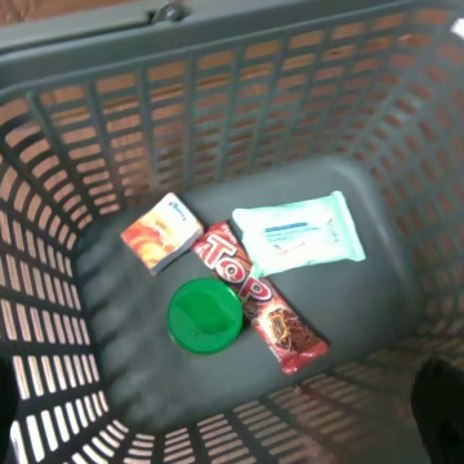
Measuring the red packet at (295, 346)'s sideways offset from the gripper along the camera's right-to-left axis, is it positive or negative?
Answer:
Negative.
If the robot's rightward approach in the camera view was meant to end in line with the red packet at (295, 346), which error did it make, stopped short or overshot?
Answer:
Stopped short.
